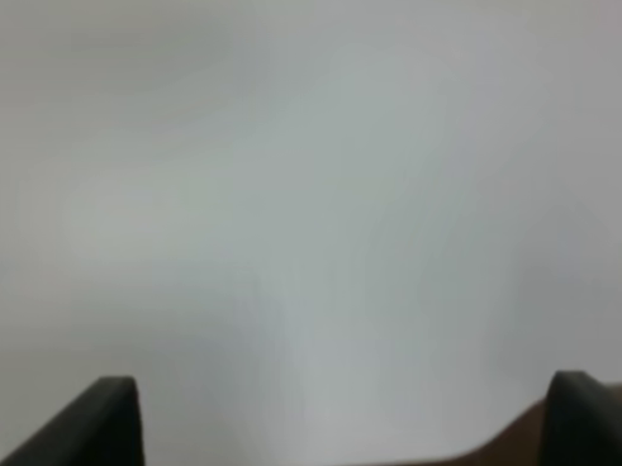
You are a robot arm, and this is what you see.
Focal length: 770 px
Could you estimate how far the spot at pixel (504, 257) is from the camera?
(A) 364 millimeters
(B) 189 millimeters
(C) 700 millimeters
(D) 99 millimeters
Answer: A
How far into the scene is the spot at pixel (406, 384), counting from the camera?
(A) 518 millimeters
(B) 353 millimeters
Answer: B
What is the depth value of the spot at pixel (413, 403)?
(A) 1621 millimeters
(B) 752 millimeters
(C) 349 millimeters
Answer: C
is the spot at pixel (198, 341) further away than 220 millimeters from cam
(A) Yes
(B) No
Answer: A
